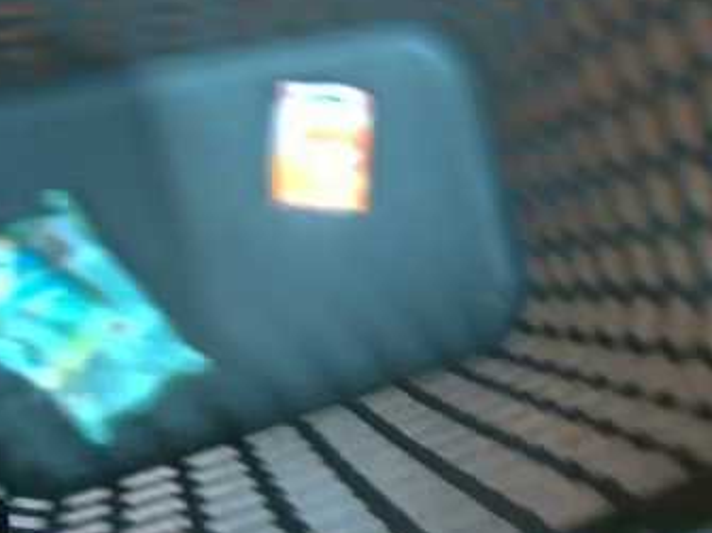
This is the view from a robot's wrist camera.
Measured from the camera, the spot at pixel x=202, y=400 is 41.6 cm away.
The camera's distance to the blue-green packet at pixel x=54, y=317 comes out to 37.7 cm.
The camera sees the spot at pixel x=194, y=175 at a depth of 42.3 cm.
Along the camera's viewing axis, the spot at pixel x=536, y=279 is 46.4 cm out.
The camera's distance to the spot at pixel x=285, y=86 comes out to 44.0 cm.
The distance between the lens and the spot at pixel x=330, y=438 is 38.1 cm.
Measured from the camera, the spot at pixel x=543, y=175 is 43.5 cm away.
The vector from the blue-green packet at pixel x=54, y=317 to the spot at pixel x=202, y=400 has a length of 9.9 cm.
